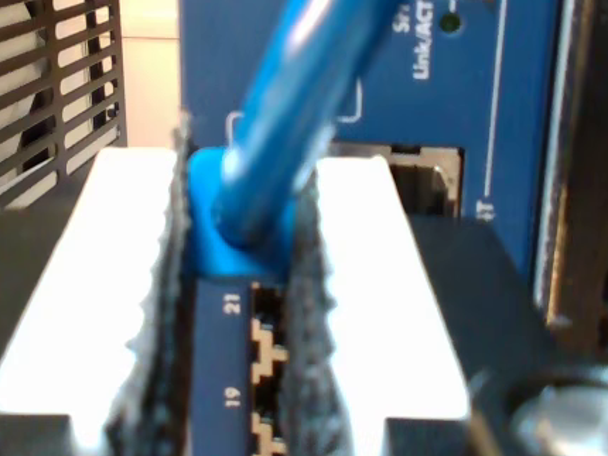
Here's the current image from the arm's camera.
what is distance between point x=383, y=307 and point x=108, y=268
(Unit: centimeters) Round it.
Looks like 3 centimeters.
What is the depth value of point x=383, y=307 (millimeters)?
77 millimeters from the camera.
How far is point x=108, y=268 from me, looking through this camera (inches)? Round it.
I'd say 3 inches.
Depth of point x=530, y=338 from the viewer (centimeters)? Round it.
Point x=530, y=338 sits about 7 centimeters away.
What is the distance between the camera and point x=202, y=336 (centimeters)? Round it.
It's 12 centimeters away.
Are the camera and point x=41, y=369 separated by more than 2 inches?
yes
